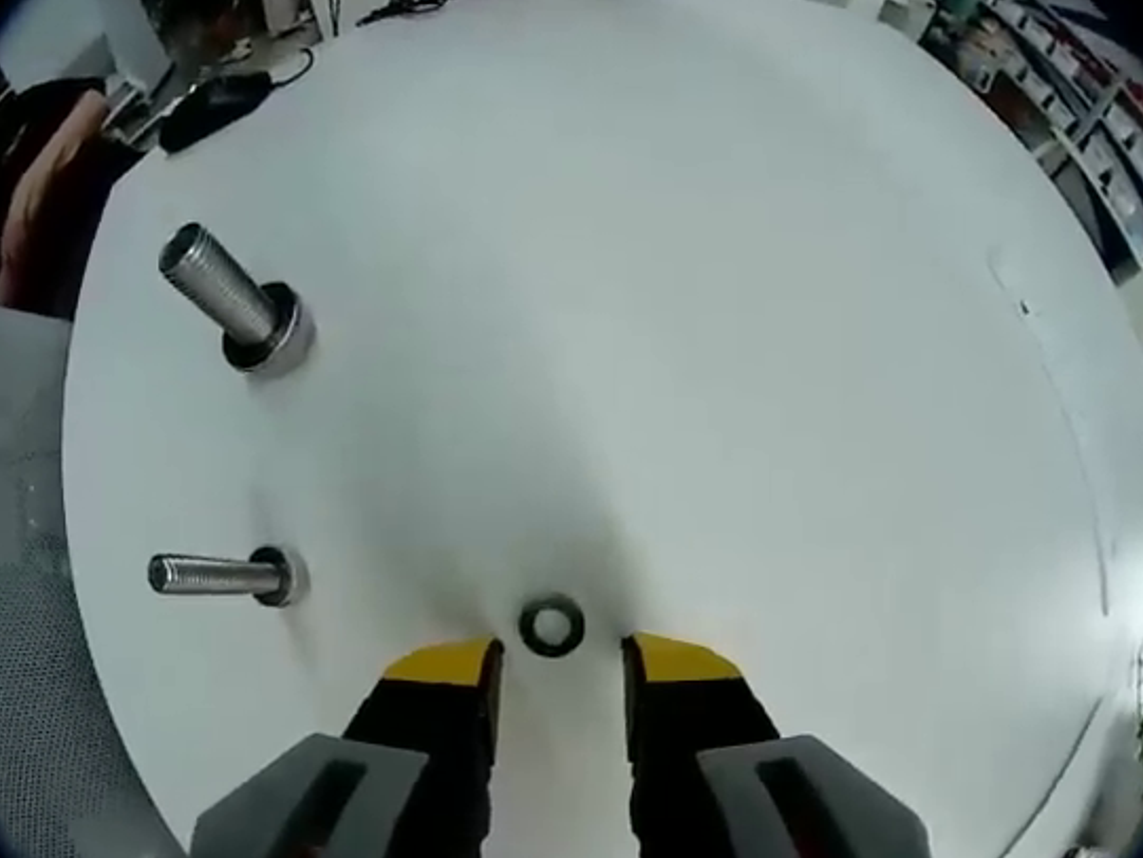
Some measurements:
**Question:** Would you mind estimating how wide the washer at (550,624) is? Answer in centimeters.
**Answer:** About 2.1cm.

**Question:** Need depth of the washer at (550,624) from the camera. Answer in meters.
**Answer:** About 0.132m.

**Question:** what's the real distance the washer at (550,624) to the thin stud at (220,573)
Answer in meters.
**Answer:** About 0.098m.

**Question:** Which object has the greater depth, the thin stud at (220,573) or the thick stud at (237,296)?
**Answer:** The thick stud.

